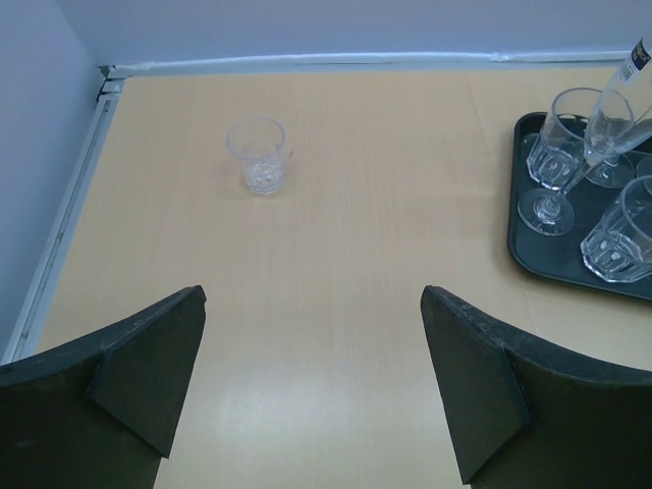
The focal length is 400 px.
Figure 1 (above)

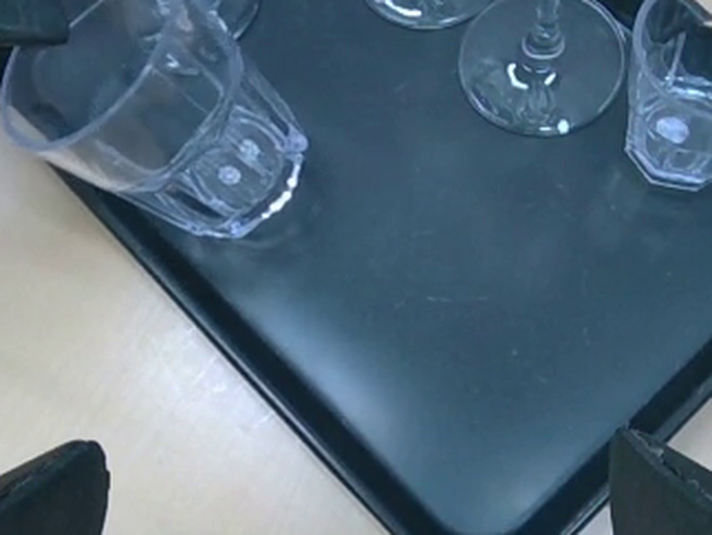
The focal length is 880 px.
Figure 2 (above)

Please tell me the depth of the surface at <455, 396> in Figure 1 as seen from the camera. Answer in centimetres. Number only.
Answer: 11.6
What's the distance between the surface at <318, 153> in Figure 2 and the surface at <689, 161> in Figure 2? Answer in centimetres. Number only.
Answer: 15.4
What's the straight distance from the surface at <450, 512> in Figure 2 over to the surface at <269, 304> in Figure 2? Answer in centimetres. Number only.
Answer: 11.3
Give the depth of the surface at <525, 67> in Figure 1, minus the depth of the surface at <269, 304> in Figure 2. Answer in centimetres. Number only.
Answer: 22.2
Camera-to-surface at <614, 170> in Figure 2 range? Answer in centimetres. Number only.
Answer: 36.7
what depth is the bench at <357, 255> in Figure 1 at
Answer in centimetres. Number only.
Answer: 44.0
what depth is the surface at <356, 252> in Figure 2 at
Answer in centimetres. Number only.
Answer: 37.0
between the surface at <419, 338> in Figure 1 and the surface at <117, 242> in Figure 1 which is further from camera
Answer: surface at <117, 242> in Figure 1
